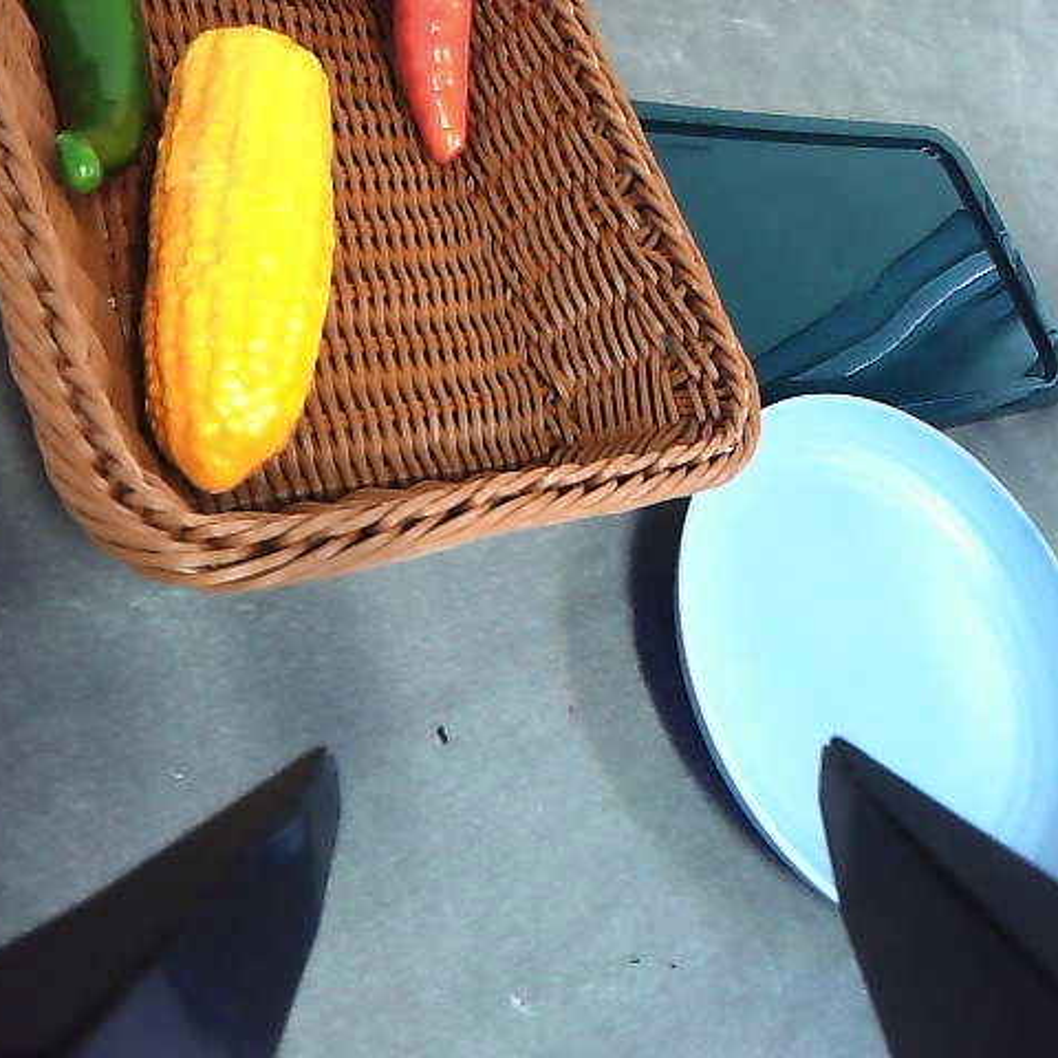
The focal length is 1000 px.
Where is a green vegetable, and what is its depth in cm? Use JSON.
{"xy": [93, 76], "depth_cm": 27.7}
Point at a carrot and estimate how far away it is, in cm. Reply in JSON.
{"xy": [437, 67], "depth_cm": 35.6}
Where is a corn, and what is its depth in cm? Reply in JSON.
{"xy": [241, 247], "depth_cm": 25.8}
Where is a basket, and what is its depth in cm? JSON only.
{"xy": [525, 331], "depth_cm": 35.8}
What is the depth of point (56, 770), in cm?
24.7
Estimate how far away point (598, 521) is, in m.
0.351
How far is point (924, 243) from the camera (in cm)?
50.9
